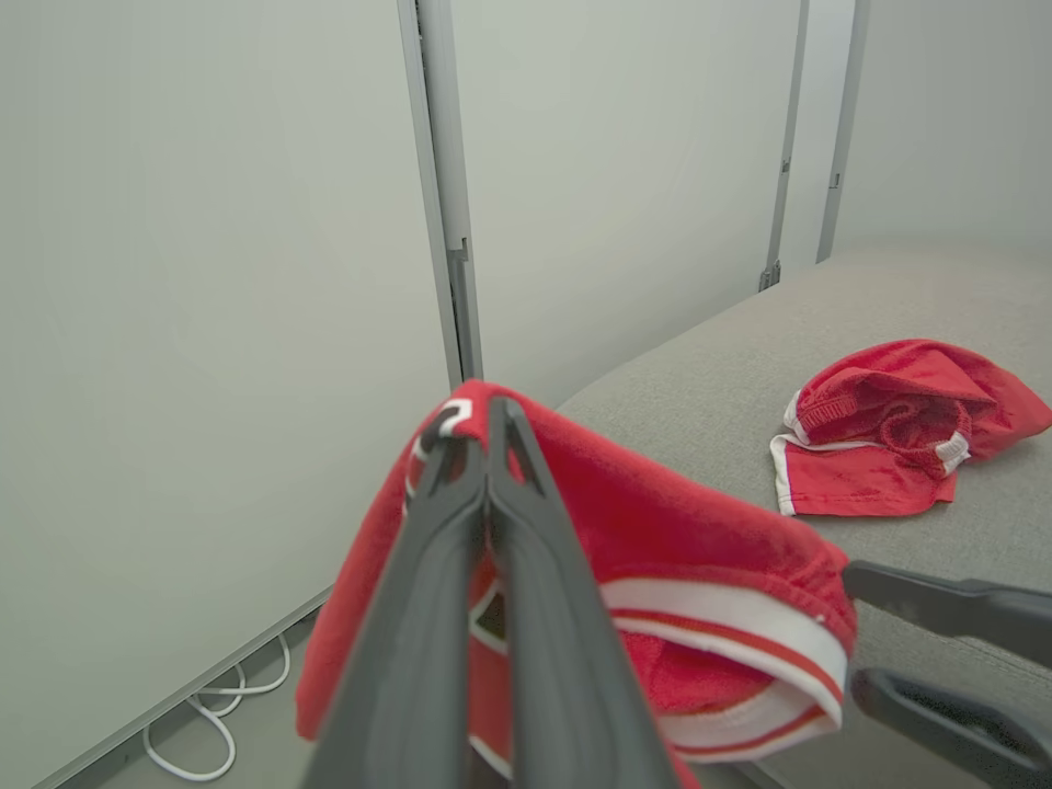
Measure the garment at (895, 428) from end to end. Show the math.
Real size ~ 21.8 cm
Edge pixels: (770, 447), (1046, 406)
Apparent size = sqrt((1046 - 770)**2 + (447 - 406)**2) = 279 px
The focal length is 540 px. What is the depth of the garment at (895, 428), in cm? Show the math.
Distance = focal length * real size / apparent size = 540 * 21.8 / 279 = 42.2 cm
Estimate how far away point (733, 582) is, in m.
0.13
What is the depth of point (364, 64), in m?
0.60
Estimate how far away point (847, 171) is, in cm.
121.5
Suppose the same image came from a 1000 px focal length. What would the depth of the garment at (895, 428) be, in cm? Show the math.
Distance = focal length * real size / apparent size = 1000 * 21.8 / 279 = 78.1 cm
